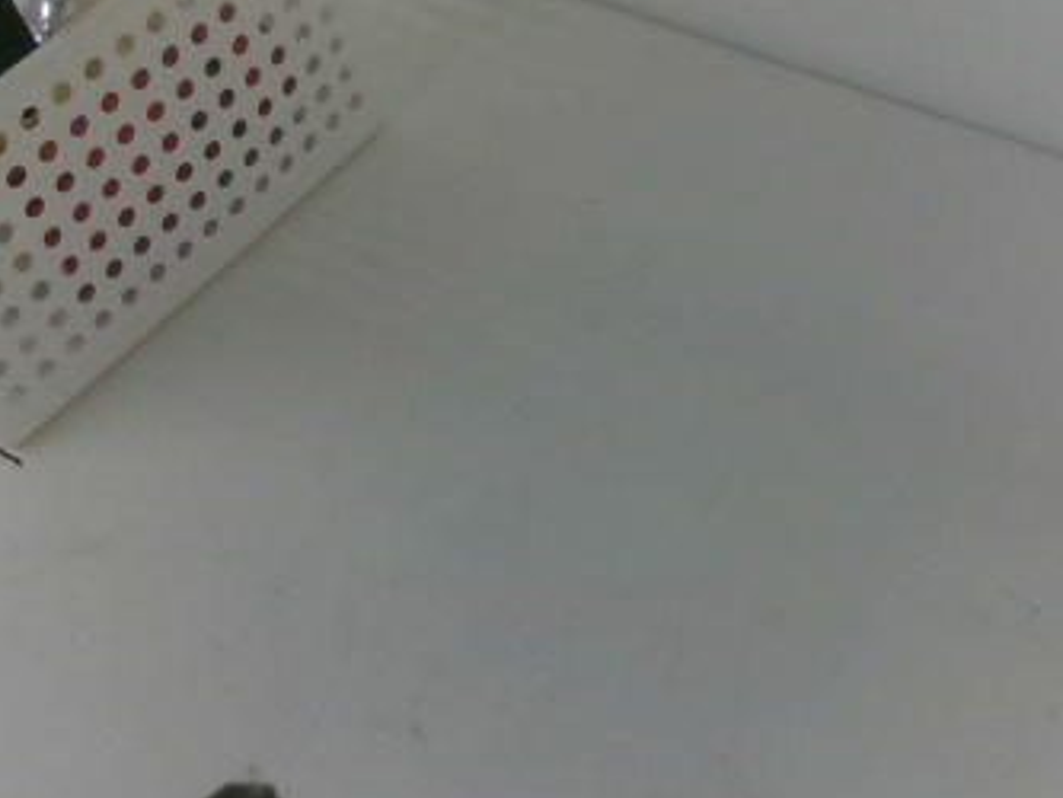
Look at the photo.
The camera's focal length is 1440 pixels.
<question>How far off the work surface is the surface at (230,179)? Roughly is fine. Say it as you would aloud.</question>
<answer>Four centimetres</answer>
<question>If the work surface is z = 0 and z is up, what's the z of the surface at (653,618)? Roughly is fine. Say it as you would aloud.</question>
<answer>Zero centimetres</answer>
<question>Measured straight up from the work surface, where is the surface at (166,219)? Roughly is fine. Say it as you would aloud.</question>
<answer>Five centimetres</answer>
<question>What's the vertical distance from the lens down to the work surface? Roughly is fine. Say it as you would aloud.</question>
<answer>Forty-four centimetres</answer>
